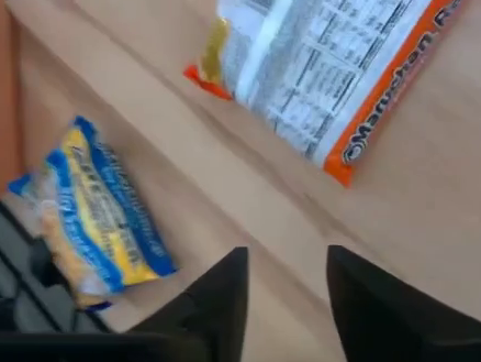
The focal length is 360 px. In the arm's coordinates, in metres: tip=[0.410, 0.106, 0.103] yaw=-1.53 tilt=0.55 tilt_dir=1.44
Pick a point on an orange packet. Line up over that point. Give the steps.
Orange packet: pixel (339, 75)
Spot straight below the gripper: (368, 190)
Error right in the picture ≈ -0.010 m
Error up in the picture ≈ 0.059 m
Picture right, in the arm's axes = (cos(yaw), sin(yaw)) = (cos(-1.53), sin(-1.53)) = (0.041, -0.999)
Picture up, in the arm's axes = (-sin(yaw), cos(yaw)) = (0.999, 0.041)
Move = error right × picture right + error up × picture up = -0.010 × (0.041, -0.999) + 0.059 × (0.999, 0.041) = (0.059, 0.012) m
Target = tip + move = (0.410, 0.106) + (0.059, 0.012) = (0.469, 0.118) m
Distance to move = √(0.059² + 0.012²) = 0.060 m
Lined up to begin with (within 0.02 m)? 0.060 ≥ 0.02, so no
